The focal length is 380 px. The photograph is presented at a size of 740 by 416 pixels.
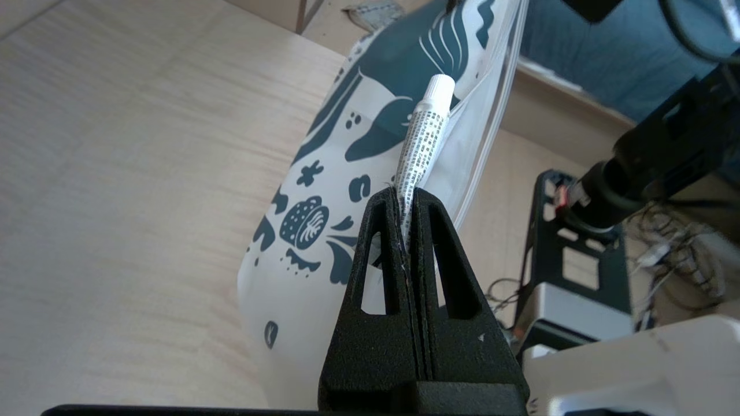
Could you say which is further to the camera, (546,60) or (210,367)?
(546,60)

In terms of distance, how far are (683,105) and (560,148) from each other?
1302mm

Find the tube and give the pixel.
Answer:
[425,135]

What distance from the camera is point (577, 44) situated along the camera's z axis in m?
1.221

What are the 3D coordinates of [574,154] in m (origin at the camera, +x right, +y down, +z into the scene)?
(0.903, -0.262, 1.619)

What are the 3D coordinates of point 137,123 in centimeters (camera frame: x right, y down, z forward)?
(-16.9, -6.7, 27.4)

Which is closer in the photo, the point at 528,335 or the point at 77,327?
the point at 77,327

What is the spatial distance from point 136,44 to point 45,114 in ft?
0.298

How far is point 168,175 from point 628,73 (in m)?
1.457

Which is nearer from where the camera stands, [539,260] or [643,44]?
[539,260]

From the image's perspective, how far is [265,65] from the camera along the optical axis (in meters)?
0.335

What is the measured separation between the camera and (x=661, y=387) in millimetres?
285

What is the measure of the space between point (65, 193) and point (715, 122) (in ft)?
1.929

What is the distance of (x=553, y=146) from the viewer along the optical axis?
1.629 metres

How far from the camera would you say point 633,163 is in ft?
1.539

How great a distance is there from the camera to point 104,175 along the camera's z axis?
24.9cm

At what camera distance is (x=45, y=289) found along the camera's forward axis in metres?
0.206

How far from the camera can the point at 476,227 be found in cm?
132.6
